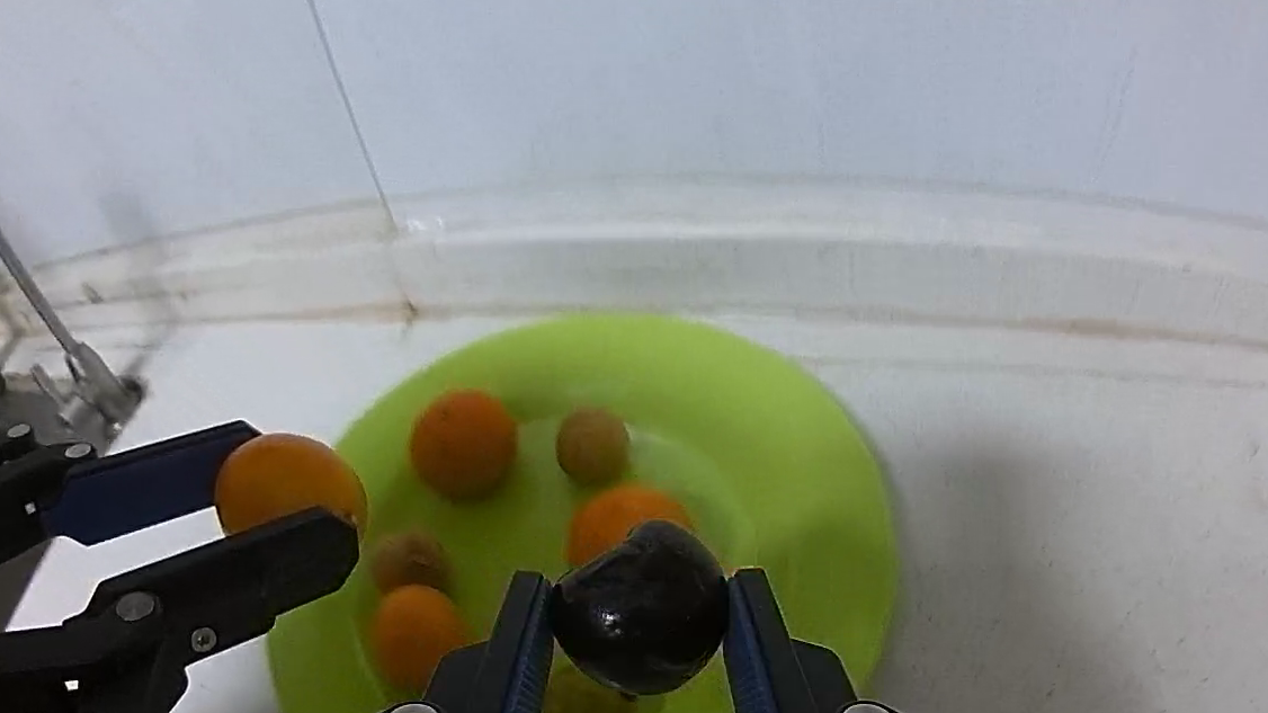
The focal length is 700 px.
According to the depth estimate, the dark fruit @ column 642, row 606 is 4.2 inches from the camera.
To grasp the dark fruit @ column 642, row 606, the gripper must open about 1.2 inches.
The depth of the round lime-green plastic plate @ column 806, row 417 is 9.6 inches.
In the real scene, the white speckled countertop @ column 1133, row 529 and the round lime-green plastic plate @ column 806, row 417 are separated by 5.3 inches, point to point.
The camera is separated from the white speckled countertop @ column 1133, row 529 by 8.1 inches.
